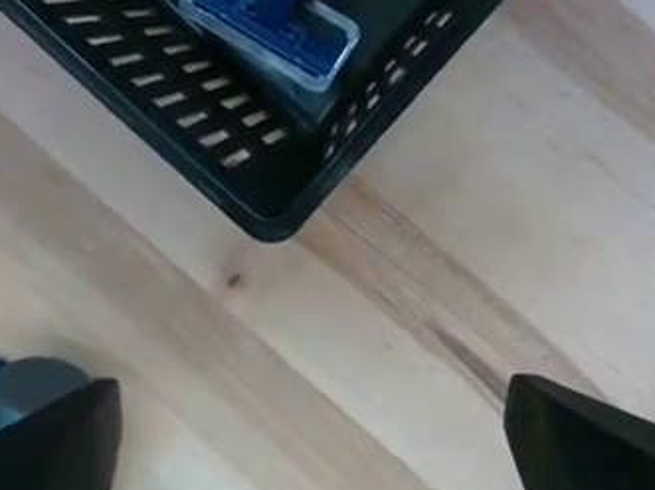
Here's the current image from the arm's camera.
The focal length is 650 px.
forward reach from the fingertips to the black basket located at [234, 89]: 8.4 centimetres.
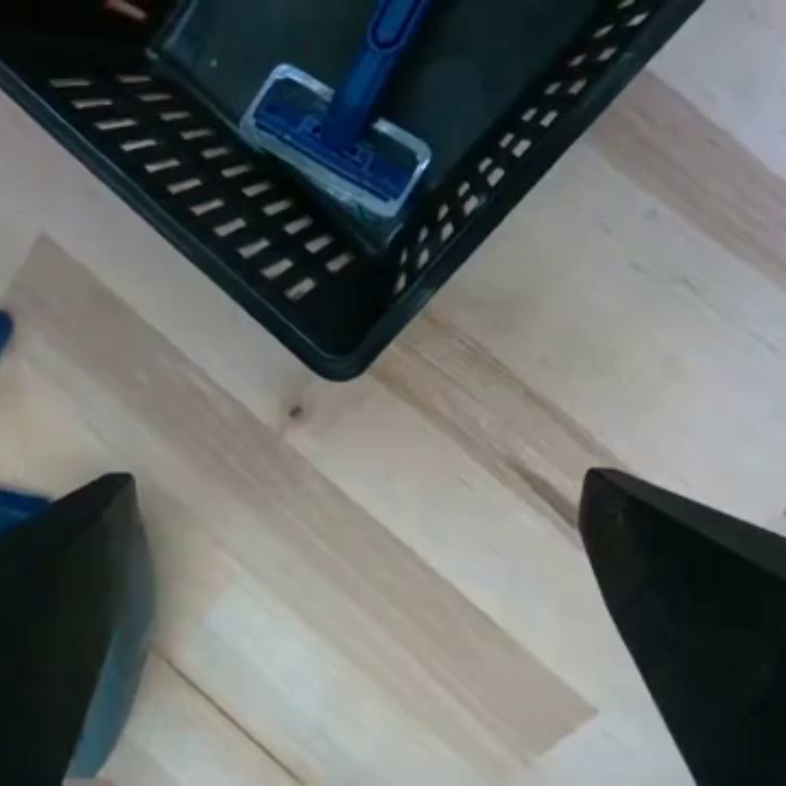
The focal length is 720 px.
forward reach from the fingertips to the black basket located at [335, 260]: 7.7 centimetres.
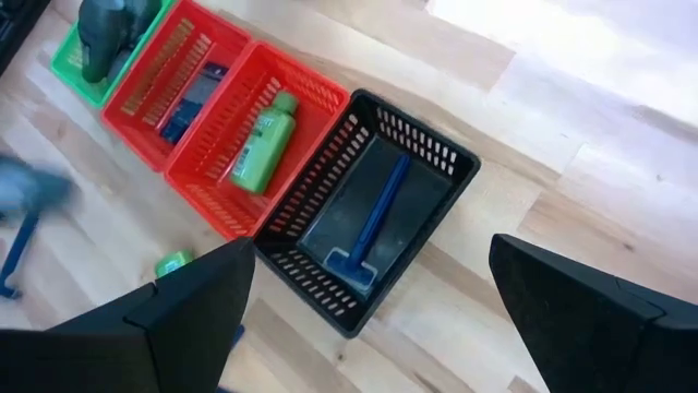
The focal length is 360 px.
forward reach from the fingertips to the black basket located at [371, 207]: 19.1 centimetres.
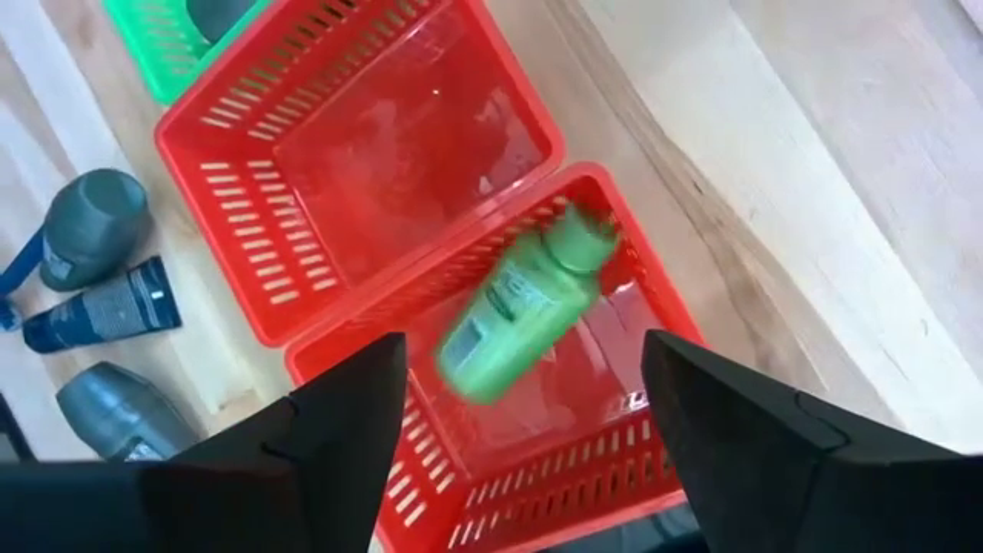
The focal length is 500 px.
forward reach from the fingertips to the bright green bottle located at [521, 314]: 7.7 centimetres.
